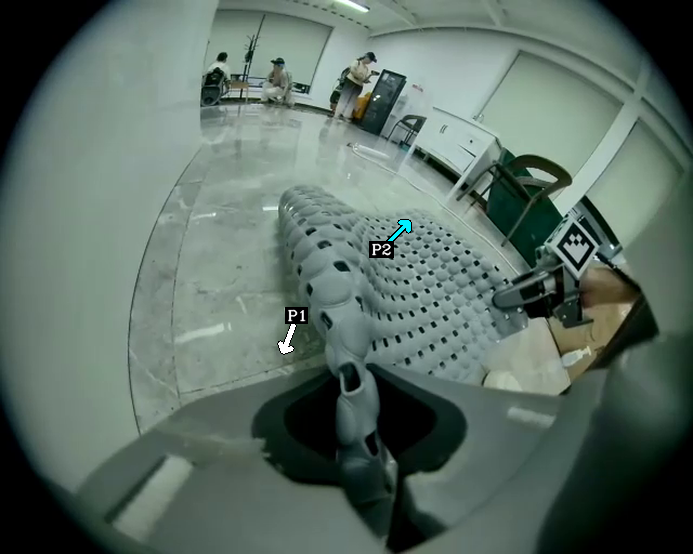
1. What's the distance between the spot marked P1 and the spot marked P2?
29.3 centimeters
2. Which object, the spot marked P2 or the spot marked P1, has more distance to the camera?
The spot marked P2
